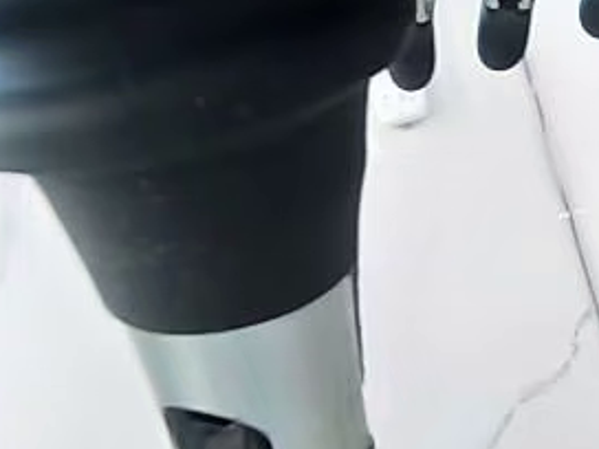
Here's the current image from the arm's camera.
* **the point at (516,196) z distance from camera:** 52.6cm
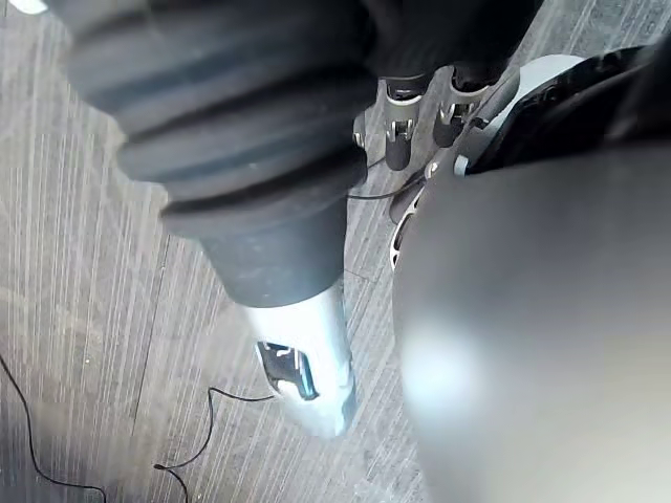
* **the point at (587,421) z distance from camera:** 6.9cm
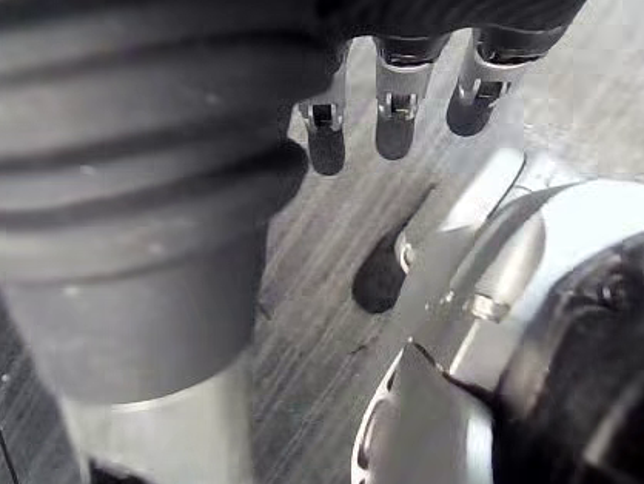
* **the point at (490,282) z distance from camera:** 14.2cm
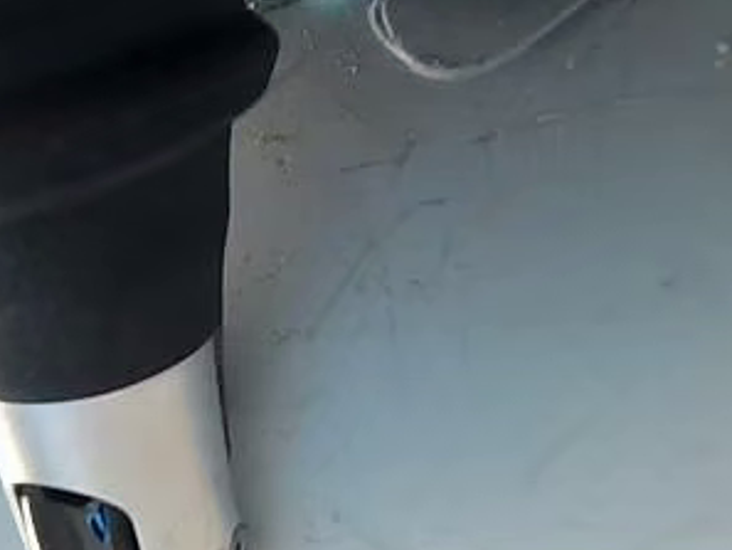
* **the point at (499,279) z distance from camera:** 8.5cm
